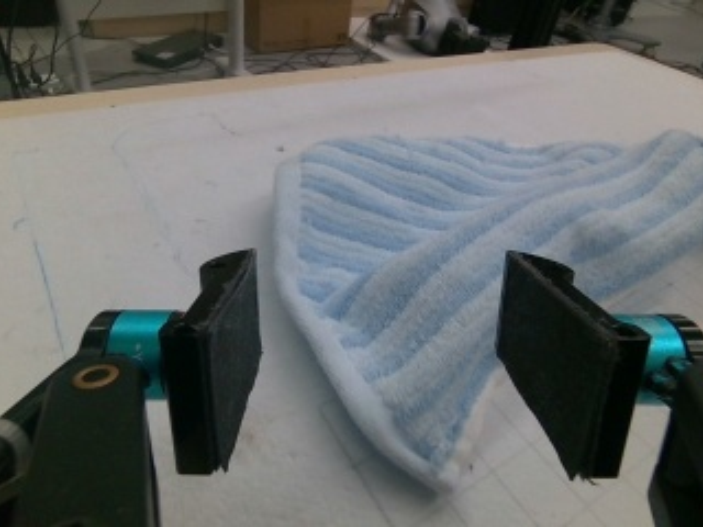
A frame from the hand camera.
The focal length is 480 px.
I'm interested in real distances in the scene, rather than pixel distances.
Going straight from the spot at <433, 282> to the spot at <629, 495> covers 10 cm.
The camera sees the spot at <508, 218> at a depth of 22 cm.
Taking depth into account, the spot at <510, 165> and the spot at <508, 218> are 11 cm apart.
